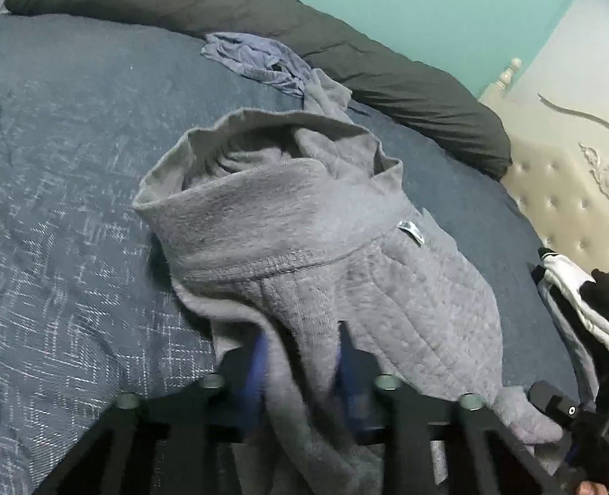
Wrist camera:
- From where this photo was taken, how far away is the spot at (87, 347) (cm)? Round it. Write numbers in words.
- eleven centimetres
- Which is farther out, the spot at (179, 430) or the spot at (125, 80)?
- the spot at (125, 80)
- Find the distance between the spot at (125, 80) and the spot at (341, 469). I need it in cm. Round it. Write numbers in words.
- forty-two centimetres
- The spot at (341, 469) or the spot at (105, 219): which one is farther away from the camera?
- the spot at (105, 219)
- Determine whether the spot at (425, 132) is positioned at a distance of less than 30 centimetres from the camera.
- no
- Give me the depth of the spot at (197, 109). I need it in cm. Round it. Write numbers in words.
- twenty-nine centimetres
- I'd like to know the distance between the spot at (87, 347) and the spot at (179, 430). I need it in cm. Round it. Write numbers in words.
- ten centimetres
